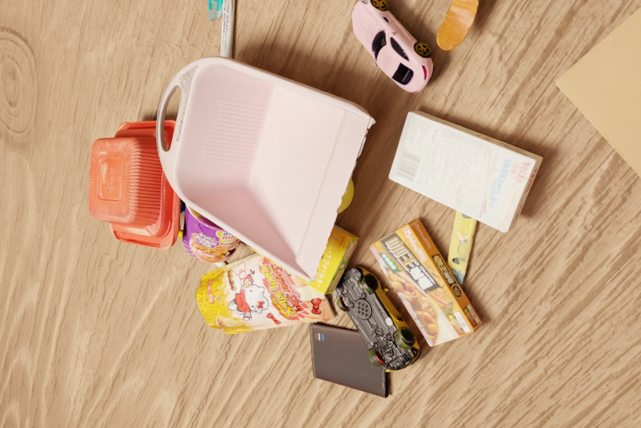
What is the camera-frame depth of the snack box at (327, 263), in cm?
83.4
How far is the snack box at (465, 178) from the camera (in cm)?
67.8
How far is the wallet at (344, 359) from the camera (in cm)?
88.8
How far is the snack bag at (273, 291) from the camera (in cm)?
91.9
